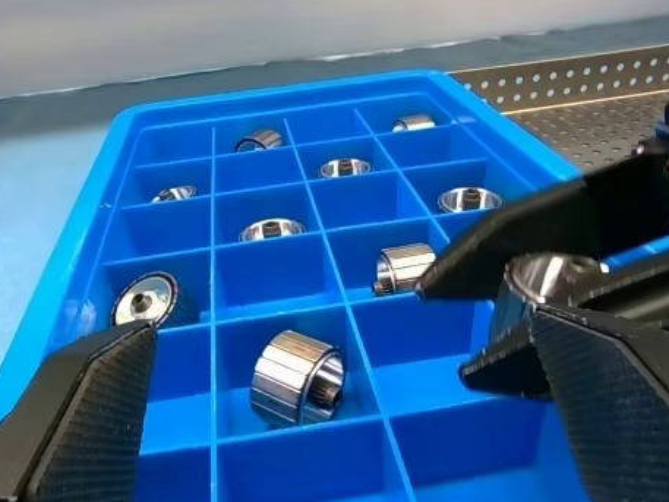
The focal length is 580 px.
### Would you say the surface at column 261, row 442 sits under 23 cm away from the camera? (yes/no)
Yes

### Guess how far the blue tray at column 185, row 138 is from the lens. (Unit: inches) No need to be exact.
Around 15 in.

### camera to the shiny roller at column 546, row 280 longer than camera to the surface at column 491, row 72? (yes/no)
No

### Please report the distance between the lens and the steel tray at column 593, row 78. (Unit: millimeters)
529 mm.

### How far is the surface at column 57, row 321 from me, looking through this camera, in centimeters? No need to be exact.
Its depth is about 19 cm.

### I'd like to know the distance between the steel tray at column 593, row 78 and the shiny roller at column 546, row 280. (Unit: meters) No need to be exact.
Close to 0.46 m.

